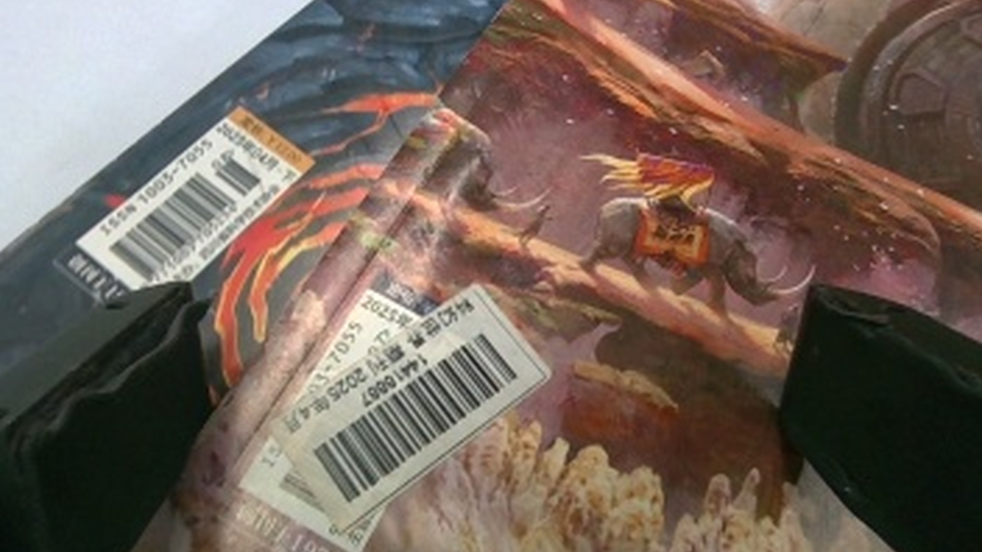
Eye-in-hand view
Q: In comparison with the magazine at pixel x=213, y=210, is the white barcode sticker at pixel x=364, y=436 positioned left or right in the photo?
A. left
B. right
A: B. right
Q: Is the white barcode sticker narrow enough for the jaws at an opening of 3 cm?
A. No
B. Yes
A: B. Yes
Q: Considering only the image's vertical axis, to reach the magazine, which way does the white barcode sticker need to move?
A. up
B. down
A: A. up
